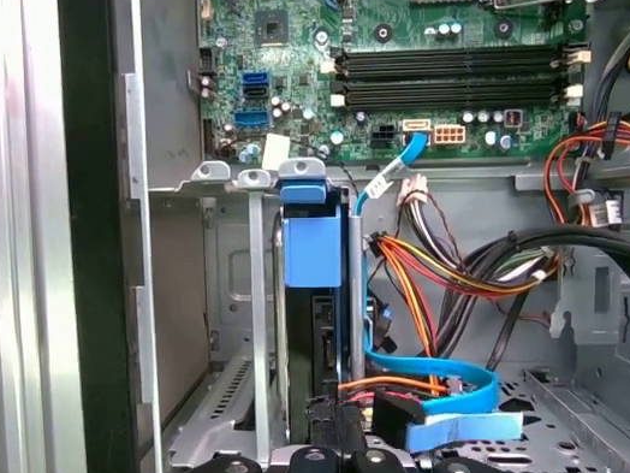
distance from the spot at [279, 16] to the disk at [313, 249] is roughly 0.20 metres
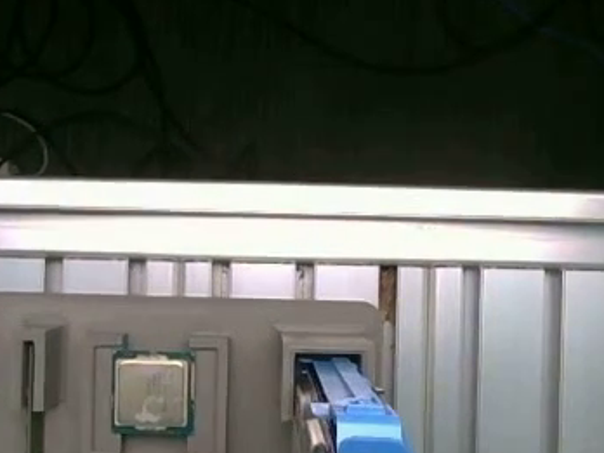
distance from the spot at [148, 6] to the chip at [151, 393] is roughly 0.99 metres
